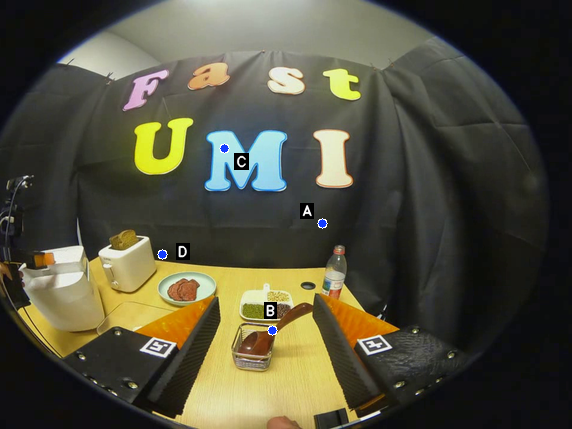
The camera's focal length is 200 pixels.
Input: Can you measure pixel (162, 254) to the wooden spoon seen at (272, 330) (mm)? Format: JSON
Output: {"result_mm": 742}
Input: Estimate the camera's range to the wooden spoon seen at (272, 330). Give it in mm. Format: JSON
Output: {"result_mm": 279}
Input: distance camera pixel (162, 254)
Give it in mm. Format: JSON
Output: {"result_mm": 758}
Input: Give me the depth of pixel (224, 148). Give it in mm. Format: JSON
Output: {"result_mm": 745}
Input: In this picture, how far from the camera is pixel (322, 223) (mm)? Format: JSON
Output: {"result_mm": 830}
